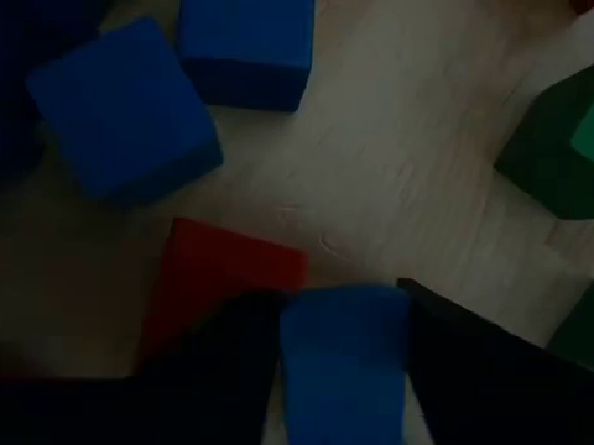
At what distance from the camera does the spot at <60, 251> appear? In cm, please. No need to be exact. Somewhere near 11cm.
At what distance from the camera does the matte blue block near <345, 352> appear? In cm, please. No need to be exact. Somewhere near 9cm.
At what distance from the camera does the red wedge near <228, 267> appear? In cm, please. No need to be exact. Somewhere near 9cm.
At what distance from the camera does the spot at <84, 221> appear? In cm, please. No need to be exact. Somewhere near 11cm.
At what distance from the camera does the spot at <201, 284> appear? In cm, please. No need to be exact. Somewhere near 9cm.
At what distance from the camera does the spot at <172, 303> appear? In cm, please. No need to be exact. Somewhere near 9cm.
